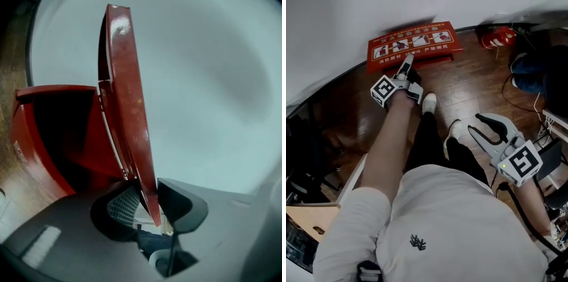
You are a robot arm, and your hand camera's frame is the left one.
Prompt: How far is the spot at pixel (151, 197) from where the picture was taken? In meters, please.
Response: Roughly 0.094m from the viewpoint.

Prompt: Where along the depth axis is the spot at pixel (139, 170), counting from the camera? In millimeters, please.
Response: I'd estimate 77mm.

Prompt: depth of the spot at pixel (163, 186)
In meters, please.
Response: The depth is 0.083m.

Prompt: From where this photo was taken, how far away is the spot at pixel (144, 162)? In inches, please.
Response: Maybe 3.0in.

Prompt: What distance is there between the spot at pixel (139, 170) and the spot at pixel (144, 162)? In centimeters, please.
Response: Roughly 1.0cm.

